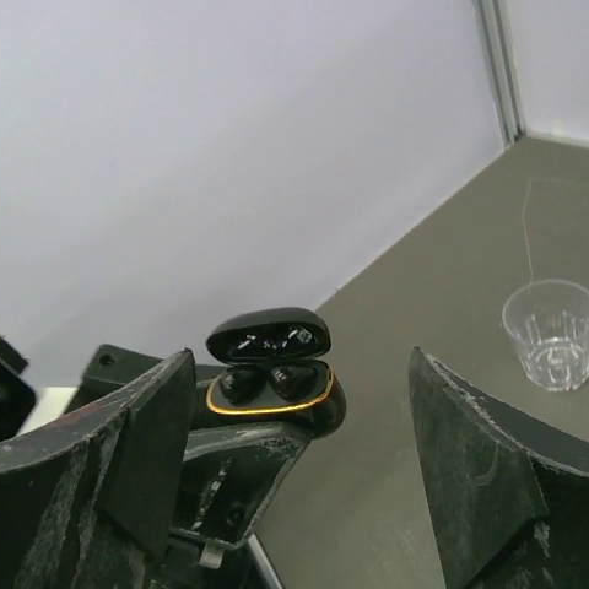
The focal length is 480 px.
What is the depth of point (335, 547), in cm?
48.2
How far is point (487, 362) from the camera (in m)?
0.55
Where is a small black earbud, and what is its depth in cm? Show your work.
Location: (243, 381)
Opposite edges: (242, 366), (242, 403)
Size in the image = 403 - 366 = 37 px
Actual size: about 1.4 cm
Depth = focal length * actual size / size in the image = 480 * 1.4 / 37 = 18.2 cm
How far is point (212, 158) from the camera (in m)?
0.63
